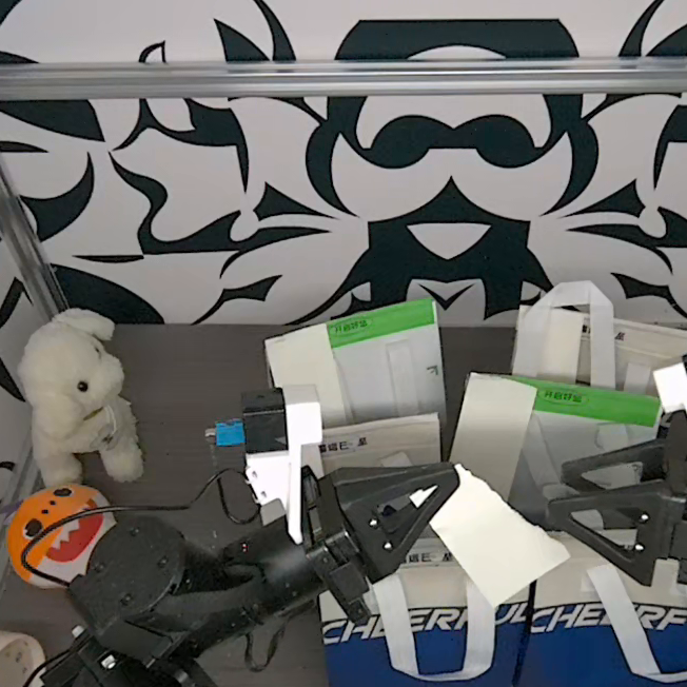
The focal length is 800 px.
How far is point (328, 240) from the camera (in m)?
1.166
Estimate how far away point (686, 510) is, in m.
0.512
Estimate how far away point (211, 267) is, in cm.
119.9
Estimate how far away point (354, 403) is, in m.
0.930
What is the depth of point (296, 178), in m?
1.092
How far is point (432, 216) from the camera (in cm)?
112.9
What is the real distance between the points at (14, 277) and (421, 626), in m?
0.811
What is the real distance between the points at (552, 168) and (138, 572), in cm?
84.0
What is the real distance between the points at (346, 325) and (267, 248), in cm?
34.4
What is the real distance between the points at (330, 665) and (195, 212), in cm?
68.1
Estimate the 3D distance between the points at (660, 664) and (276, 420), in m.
0.497
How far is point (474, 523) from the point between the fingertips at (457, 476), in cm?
3.5
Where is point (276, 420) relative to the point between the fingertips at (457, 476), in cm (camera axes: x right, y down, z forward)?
-10.8, -3.7, -5.9
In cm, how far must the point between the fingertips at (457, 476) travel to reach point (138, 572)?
20.4
